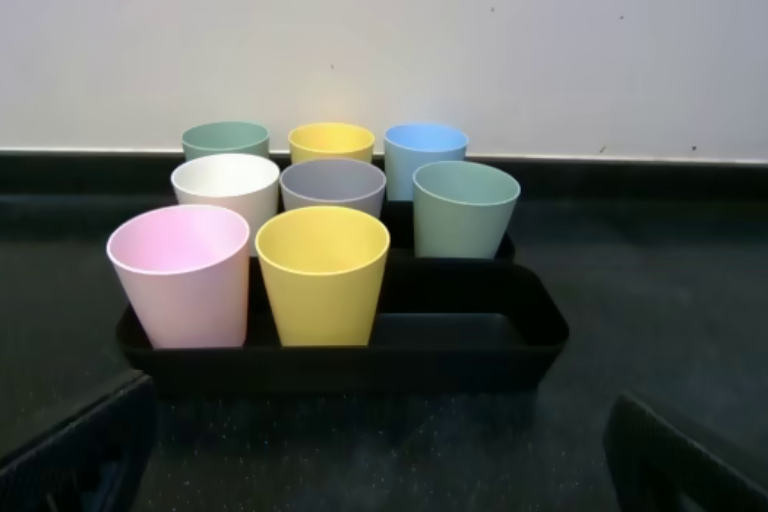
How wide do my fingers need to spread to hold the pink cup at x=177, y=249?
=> Approximately 64 mm.
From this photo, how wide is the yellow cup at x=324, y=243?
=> 62 mm or so.
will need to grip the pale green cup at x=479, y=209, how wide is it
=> Looks like 65 mm.
